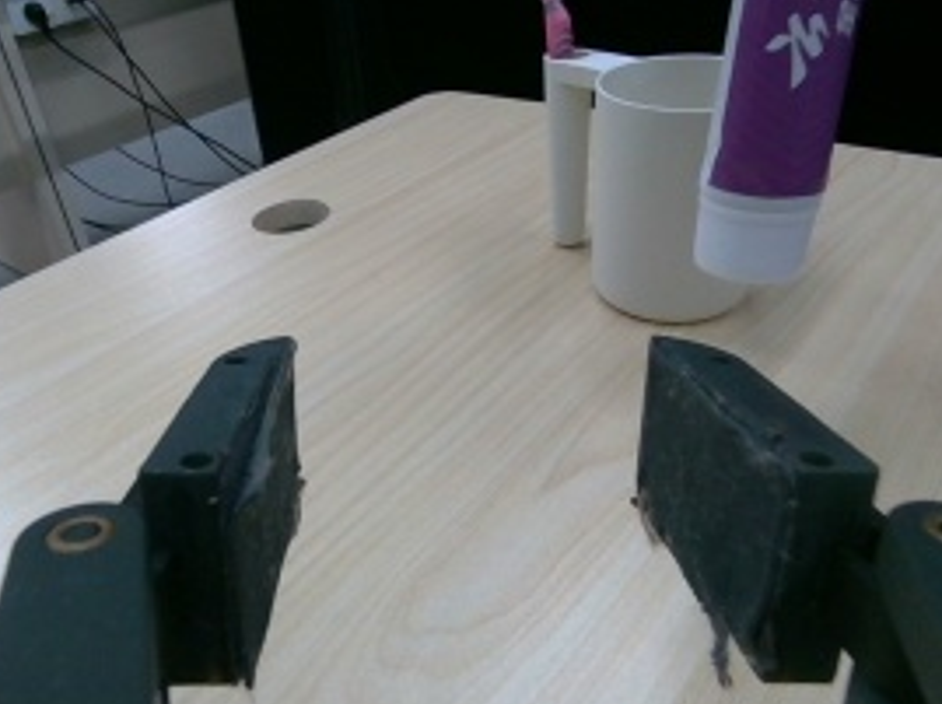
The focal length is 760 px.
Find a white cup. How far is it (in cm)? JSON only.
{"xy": [656, 183], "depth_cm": 29.6}
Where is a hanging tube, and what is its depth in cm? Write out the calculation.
Location: (789, 61)
Edges: (720, 82), (840, 108)
Apparent size = sqrt((840 - 720)^2 + (108 - 82)^2) = 123 px
Real size ≈ 2.7 cm
Distance from the camera = focal length * real size / apparent size = 760 * 2.7 / 123 = 16.7 cm
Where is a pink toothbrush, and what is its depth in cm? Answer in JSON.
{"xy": [551, 1], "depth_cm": 34.2}
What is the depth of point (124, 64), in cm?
157.9
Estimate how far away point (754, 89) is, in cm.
17.3
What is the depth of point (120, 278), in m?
0.428
